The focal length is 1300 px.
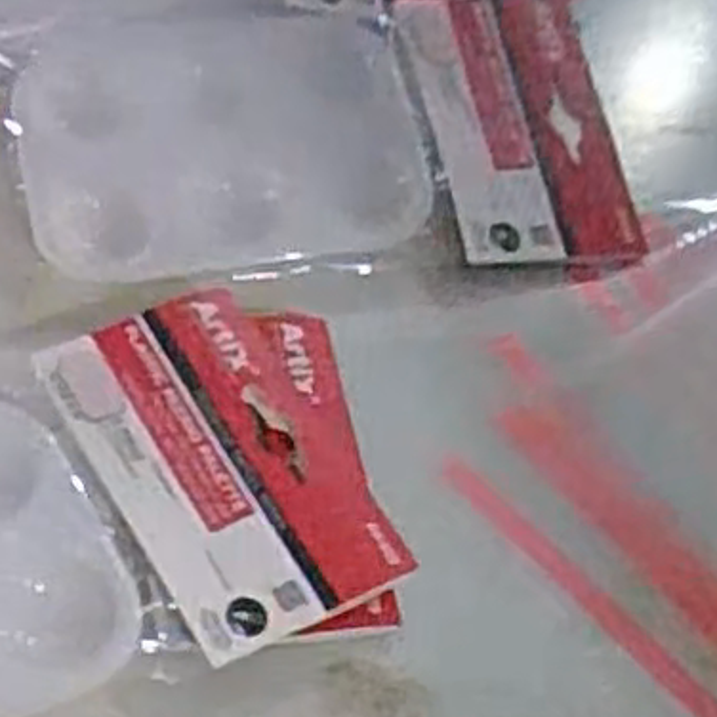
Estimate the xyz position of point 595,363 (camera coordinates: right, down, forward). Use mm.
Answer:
(71, 2, 409)

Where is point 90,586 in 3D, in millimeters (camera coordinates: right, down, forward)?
(-65, 55, 308)

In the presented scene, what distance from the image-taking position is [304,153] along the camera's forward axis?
1.348 ft

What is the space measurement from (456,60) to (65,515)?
21.0 cm

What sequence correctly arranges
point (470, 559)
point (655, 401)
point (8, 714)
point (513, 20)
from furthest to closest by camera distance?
point (513, 20)
point (655, 401)
point (470, 559)
point (8, 714)

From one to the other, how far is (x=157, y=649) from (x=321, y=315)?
0.404 feet

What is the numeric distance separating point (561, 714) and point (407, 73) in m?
0.207

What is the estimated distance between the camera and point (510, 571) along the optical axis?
1.177ft

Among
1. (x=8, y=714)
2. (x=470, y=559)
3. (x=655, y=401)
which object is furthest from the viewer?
(x=655, y=401)

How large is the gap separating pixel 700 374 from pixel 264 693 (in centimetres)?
17.9

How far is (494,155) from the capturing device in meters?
0.430

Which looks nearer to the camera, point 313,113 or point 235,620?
point 235,620

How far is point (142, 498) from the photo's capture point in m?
0.328

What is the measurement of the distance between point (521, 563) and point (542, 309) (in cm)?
8.9

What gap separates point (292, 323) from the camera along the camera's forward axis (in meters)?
0.383

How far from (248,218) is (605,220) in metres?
0.114

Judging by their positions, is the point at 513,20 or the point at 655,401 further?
the point at 513,20

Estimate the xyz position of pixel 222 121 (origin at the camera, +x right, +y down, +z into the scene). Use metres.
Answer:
(-0.043, -0.073, 0.412)

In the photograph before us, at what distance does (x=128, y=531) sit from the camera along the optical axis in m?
0.321

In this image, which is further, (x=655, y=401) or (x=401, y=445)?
(x=655, y=401)

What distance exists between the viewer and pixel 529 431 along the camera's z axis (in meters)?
0.389

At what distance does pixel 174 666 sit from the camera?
0.307 metres

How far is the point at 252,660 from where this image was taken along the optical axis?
316 mm
